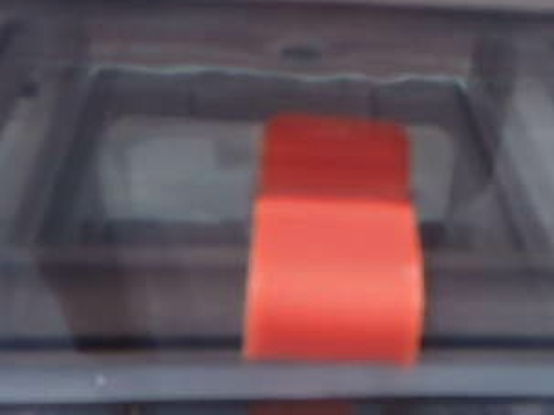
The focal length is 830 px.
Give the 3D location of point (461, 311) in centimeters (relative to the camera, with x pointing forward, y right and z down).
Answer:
(10.5, 2.4, 1.3)

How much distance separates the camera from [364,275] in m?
0.082

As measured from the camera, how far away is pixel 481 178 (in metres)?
0.097

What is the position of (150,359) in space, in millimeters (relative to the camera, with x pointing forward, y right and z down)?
(106, -16, 19)

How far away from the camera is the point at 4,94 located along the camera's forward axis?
0.299 ft

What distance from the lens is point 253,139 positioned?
3.70 inches

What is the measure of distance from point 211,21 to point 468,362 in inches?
2.17

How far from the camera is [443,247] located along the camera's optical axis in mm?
103

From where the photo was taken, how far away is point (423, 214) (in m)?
0.100

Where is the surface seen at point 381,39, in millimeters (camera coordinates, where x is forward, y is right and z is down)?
(86, 11, -18)

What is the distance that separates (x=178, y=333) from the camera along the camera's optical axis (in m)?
0.105

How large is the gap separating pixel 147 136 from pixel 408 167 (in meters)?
0.029

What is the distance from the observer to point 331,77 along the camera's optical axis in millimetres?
90

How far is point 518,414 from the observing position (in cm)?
11.7

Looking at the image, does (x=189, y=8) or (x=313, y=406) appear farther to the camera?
(x=313, y=406)

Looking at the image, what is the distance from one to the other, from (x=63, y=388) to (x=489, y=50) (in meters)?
0.066

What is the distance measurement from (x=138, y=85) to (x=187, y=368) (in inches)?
1.46

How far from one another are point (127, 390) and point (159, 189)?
27mm

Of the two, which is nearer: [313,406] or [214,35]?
[214,35]

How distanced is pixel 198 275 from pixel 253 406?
0.022 metres

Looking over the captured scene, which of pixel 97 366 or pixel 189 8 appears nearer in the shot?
pixel 189 8
